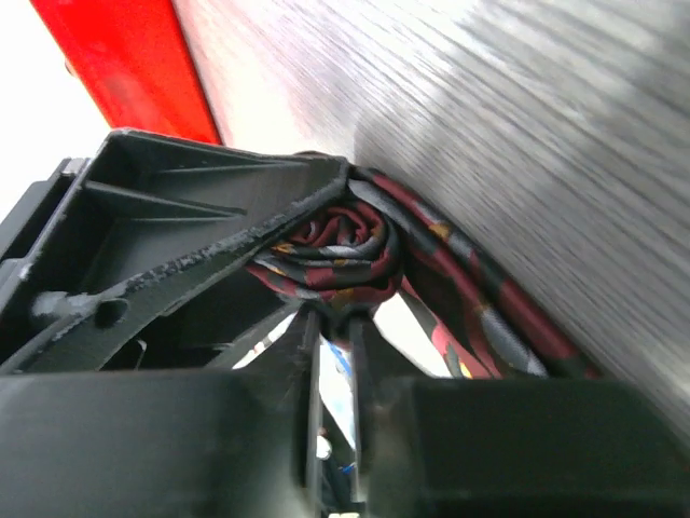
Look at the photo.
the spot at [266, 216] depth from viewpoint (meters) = 0.127
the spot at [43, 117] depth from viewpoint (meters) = 0.652
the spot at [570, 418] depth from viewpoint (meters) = 0.033
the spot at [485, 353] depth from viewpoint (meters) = 0.113
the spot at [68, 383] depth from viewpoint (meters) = 0.034
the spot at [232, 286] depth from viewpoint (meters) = 0.165
